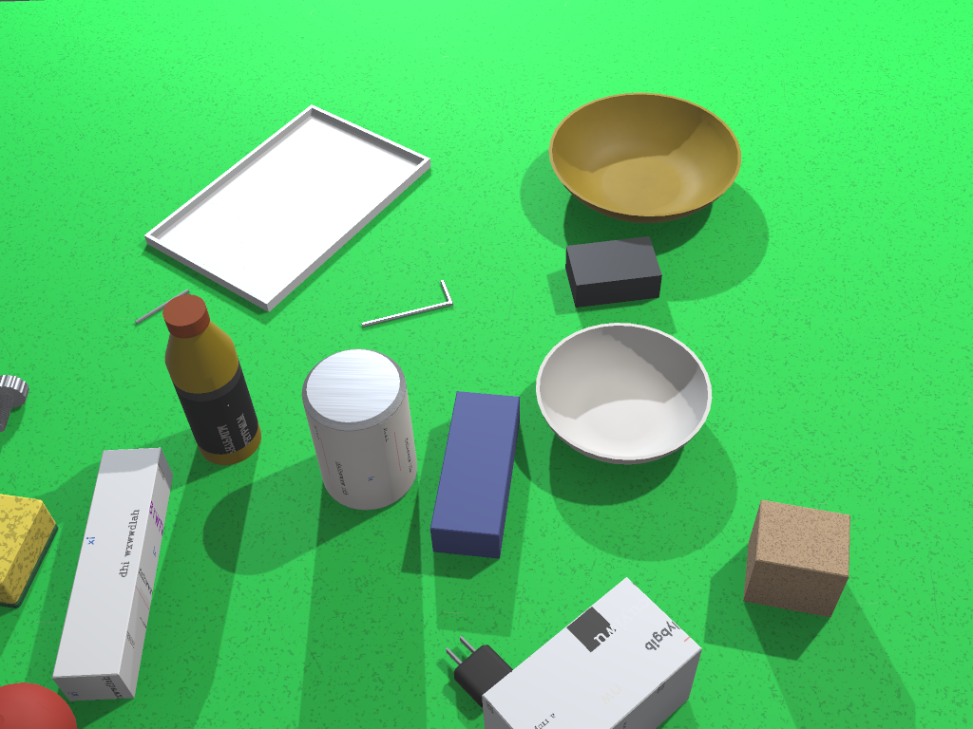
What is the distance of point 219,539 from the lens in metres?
0.835

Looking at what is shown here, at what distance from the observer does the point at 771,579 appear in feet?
2.488

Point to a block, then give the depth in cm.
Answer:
[613, 271], 96.2 cm

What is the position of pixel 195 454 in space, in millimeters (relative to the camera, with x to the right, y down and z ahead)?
(-232, 72, 886)

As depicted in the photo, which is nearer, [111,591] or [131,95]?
[111,591]

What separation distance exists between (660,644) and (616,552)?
0.442ft

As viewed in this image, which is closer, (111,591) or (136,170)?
(111,591)

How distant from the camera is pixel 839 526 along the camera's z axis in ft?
2.489

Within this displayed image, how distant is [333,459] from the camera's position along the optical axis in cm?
80.0

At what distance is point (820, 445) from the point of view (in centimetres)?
87.3

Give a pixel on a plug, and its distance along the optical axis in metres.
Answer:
[479, 670], 0.745 metres

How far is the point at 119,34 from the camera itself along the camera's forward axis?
1265 mm

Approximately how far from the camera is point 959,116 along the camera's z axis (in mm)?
1127

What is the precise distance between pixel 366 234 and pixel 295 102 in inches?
8.74

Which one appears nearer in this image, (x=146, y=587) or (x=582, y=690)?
(x=582, y=690)

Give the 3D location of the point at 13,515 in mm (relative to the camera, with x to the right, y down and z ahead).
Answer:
(-344, 110, 808)

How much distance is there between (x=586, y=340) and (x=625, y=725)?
339 millimetres

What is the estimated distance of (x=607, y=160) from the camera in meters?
1.092
